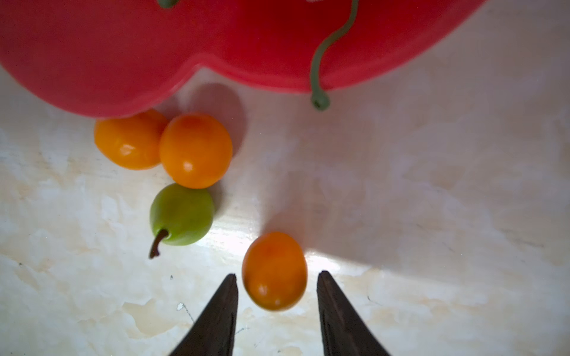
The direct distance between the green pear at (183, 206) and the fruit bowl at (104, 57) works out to 2.4 inches.
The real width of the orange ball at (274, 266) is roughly 1.2 inches.
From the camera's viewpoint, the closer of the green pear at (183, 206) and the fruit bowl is the fruit bowl.
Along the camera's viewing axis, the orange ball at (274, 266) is 3.6 inches out.
